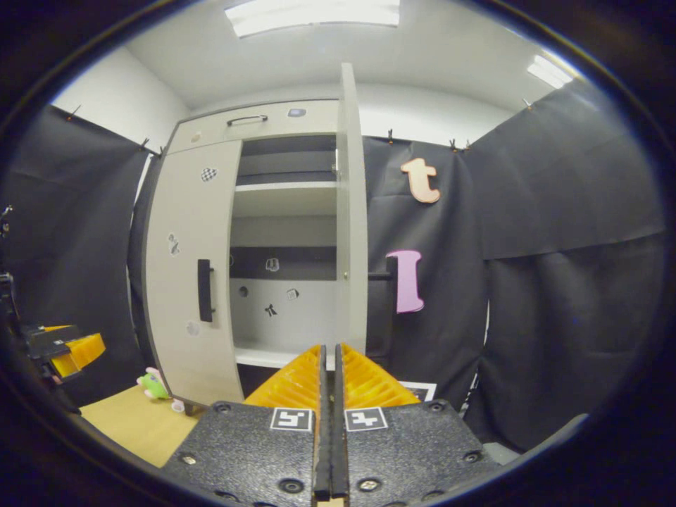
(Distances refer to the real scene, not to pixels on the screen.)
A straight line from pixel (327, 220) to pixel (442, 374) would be 104.0cm long.
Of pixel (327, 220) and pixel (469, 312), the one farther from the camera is pixel (469, 312).
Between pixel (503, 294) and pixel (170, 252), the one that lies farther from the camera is pixel (503, 294).
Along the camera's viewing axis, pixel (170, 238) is 43.3cm out.
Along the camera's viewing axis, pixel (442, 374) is 92.6cm out.
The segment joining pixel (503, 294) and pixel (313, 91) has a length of 182.5cm.
